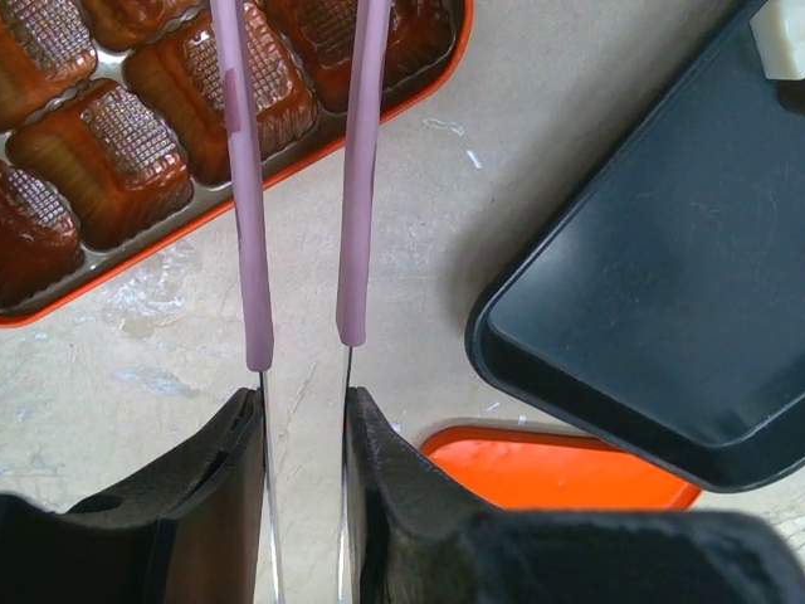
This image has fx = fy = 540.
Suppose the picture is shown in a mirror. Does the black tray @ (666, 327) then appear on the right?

no

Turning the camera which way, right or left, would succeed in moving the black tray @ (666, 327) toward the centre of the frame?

right

